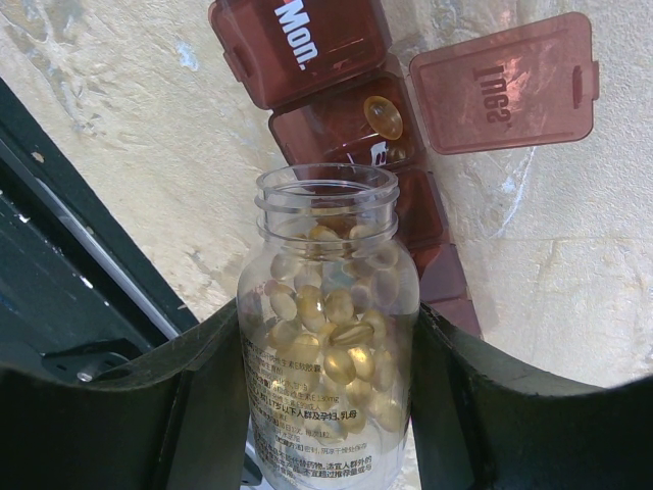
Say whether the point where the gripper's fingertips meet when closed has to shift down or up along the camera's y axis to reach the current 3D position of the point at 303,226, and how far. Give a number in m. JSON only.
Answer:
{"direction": "up", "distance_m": 0.024}

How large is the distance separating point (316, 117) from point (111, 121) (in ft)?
0.28

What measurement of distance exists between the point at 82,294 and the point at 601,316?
0.26 meters

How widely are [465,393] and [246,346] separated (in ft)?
0.19

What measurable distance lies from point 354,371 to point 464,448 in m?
0.03

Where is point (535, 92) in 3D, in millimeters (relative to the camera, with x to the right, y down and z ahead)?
(43, -34, 85)

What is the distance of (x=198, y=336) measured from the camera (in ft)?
0.32

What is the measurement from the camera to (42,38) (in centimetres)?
12.8

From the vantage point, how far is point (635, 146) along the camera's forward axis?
0.12 m

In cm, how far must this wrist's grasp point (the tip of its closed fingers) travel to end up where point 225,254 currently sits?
6.1

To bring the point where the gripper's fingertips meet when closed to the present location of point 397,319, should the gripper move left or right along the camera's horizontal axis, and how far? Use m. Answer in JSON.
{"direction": "right", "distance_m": 0.018}

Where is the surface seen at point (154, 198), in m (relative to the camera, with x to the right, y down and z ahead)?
(-0.075, -0.022, 0.167)

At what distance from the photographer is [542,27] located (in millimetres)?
78

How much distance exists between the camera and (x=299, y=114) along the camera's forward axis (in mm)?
108

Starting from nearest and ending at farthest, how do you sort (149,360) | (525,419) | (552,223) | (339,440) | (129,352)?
(525,419)
(149,360)
(339,440)
(552,223)
(129,352)

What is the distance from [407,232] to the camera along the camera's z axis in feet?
0.42

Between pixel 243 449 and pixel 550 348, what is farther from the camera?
pixel 550 348

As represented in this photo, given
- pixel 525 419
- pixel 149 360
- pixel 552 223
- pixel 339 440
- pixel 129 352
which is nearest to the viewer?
pixel 525 419

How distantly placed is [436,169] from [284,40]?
0.223 ft

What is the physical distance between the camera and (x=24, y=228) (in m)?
0.18

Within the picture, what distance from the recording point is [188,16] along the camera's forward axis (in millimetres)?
118

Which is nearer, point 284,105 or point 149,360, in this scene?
point 149,360

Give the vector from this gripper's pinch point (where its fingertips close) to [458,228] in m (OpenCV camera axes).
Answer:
(0.049, -0.027, 0.004)

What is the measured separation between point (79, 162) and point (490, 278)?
0.17 meters

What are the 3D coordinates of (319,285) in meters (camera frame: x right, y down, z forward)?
(-0.004, 0.008, 0.097)

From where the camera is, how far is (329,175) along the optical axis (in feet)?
0.35
